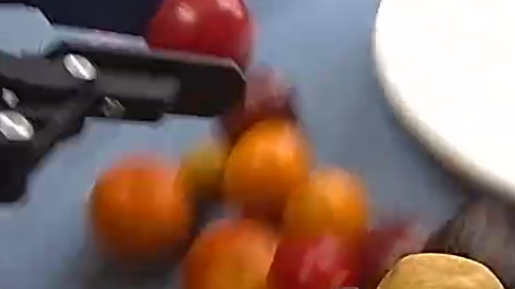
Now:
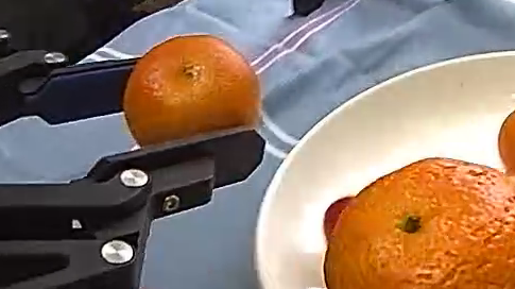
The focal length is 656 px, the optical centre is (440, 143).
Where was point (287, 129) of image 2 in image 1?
out of view
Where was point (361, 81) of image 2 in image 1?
out of view
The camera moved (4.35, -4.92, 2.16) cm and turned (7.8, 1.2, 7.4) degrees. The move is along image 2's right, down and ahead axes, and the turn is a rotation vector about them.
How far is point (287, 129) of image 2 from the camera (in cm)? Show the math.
In image 1: out of view, so can't triangulate
Estimated depth ≈ 42.0 cm
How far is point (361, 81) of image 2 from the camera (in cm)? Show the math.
In image 1: out of view, so can't triangulate
Estimated depth ≈ 45.8 cm
